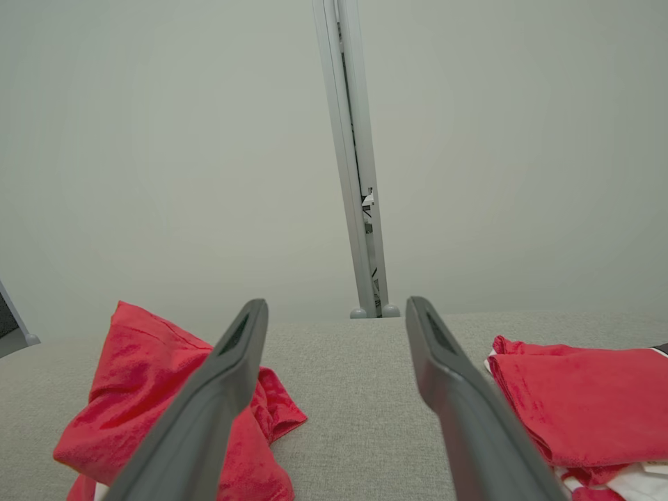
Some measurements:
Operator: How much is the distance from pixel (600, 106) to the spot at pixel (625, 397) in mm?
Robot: 529 mm
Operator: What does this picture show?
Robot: A robot gripper's two fingers reach over a grey surface with red cloth items on either side.
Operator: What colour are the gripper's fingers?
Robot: Dark grey
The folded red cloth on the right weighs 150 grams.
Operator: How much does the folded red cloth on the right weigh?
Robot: The folded red cloth on the right weighs 150 grams.
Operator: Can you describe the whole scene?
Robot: Two gripper fingers point forward over a light grey, fabric-like surface. A crumpled red cloth lies on the left and a flatter, folded red cloth with some white below it sits on the right. Behind them are pale panels with an upright metal post between them.
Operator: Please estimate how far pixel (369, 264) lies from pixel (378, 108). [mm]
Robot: 313 mm
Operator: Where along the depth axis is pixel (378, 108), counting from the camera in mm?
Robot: 632 mm
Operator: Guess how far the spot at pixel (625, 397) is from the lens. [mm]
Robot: 239 mm
